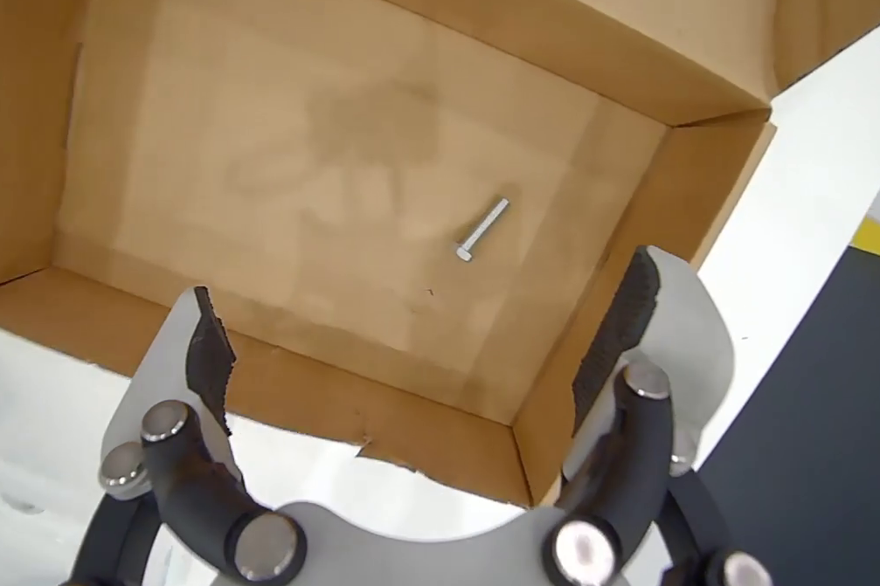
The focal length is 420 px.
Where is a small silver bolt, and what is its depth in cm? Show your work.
Position in the image: (482, 229)
Opposite edges: (460, 259), (502, 197)
Apparent size = sqrt((502 - 460)**2 + (259 - 197)**2) = 75 px
Physical size ~ 4.1 cm
Distance = focal length * physical size / apparent size = 420 * 4.1 / 75 = 23.0 cm
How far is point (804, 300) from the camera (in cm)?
24.5
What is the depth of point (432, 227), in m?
0.235
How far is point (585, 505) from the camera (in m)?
0.065
